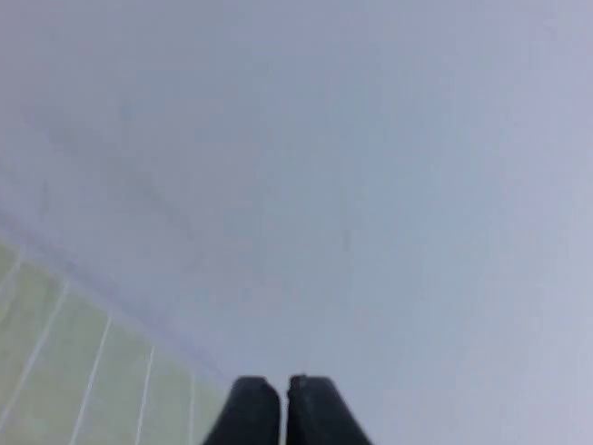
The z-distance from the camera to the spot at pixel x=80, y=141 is 669 millimetres.
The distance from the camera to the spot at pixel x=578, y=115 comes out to 684 millimetres.
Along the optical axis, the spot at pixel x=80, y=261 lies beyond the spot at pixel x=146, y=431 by 118 millimetres.
